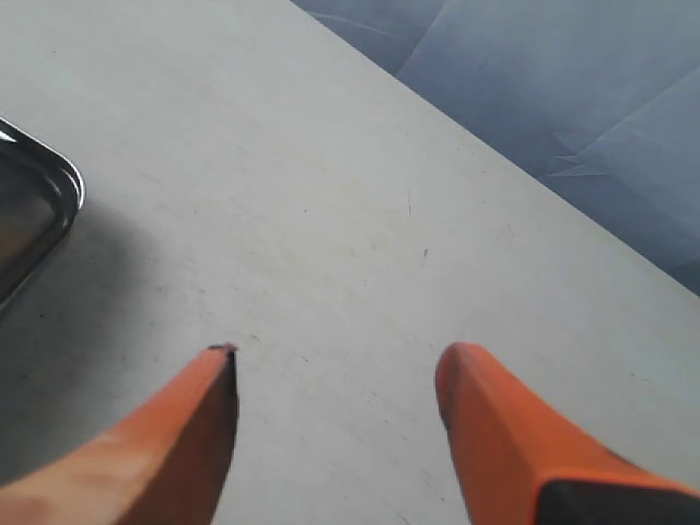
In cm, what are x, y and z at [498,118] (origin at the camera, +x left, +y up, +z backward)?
(-19.4, 15.7, -70.3)

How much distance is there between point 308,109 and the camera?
573 millimetres

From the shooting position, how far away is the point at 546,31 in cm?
59.2

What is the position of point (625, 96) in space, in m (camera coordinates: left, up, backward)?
(-0.309, 0.160, -0.609)

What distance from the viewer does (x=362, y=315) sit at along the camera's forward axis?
19.95 inches

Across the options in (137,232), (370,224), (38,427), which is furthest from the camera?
(370,224)

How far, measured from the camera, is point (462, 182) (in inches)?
24.44

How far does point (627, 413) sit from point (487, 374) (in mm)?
587

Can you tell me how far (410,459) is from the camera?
1.552ft

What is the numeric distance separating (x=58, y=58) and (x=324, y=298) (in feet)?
1.043

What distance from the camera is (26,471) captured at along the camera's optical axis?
0.364 meters

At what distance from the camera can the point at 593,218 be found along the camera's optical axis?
76.5 centimetres

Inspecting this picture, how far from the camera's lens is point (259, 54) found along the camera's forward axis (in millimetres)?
574

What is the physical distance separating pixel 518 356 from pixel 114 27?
51.4cm

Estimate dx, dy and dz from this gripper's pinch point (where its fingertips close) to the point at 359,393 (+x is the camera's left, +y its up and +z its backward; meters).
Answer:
(-0.010, -0.104, -0.357)

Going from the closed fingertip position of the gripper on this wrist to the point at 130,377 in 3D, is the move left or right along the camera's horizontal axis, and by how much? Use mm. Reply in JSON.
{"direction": "left", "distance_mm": 164}

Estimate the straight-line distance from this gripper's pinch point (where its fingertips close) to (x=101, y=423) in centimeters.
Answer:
33.9

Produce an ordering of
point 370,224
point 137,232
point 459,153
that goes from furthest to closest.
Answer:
point 459,153 → point 370,224 → point 137,232

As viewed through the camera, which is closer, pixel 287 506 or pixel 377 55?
pixel 287 506

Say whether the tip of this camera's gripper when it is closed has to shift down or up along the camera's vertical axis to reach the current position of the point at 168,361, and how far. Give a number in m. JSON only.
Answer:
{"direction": "down", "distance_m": 0.064}

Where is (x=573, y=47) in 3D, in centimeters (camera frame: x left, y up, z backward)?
(-24.5, 20.9, -59.2)

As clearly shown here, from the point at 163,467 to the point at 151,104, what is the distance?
1.583 feet

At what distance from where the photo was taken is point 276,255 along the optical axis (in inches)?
19.47

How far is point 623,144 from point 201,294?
52.4 cm

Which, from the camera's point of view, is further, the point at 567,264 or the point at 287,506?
the point at 567,264

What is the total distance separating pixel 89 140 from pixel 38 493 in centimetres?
45.7

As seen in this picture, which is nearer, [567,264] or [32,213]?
[32,213]
